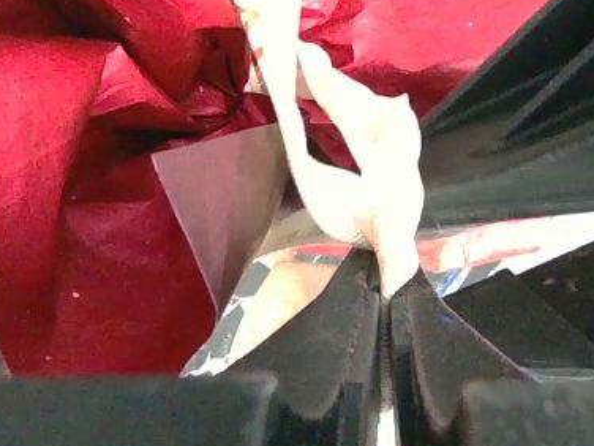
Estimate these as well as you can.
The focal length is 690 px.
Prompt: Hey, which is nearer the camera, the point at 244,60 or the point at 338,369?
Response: The point at 338,369 is in front.

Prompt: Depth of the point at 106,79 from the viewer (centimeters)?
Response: Its depth is about 12.6 cm.

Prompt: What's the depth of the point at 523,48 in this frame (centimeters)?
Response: Roughly 13.5 cm from the viewpoint.

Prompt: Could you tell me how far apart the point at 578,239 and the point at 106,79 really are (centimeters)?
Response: It's about 11.2 cm.

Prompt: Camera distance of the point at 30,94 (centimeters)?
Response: Approximately 10.8 cm.

